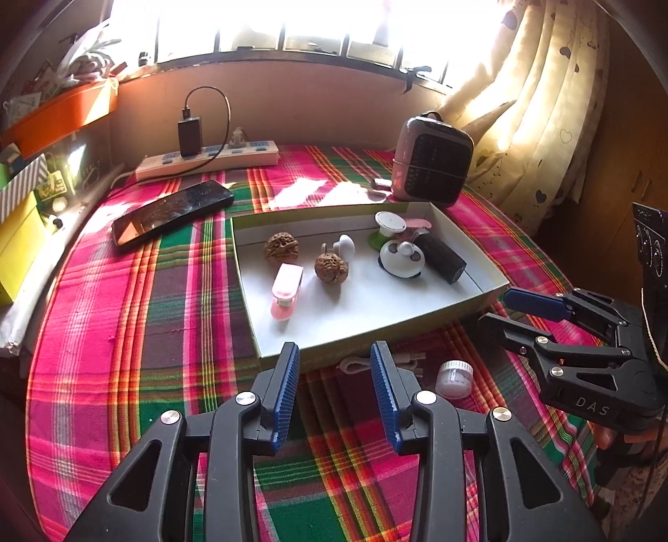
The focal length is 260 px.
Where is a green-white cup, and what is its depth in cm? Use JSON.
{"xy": [388, 227], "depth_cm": 24.7}
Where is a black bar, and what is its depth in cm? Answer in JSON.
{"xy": [444, 259], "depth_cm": 24.2}
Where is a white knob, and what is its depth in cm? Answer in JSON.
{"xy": [346, 246], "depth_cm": 23.3}
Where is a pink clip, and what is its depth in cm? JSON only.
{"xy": [286, 289], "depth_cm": 18.0}
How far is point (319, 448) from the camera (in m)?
0.133
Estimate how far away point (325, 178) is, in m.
0.385
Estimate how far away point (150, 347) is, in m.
0.155
